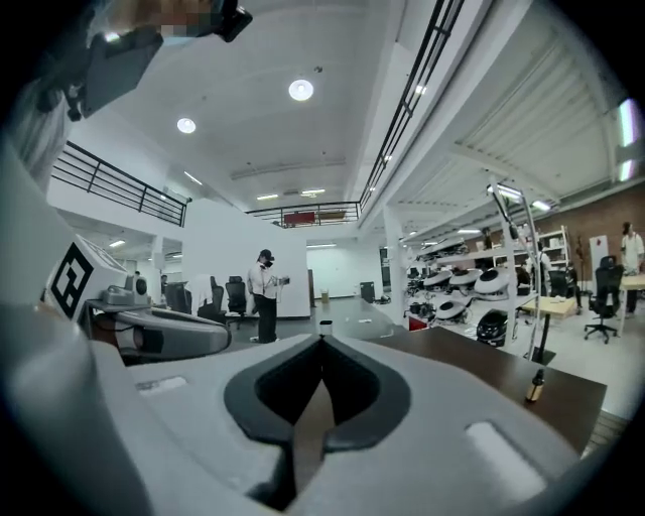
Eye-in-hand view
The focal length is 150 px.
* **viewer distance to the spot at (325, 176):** 6.96 m.
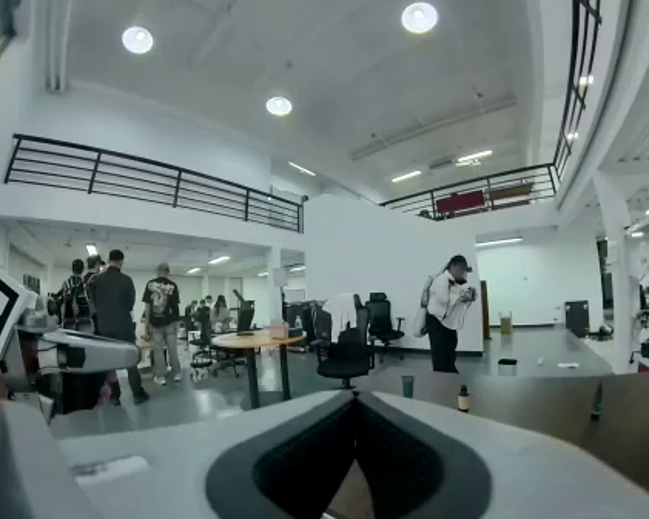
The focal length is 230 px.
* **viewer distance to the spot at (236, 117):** 4.96 m.
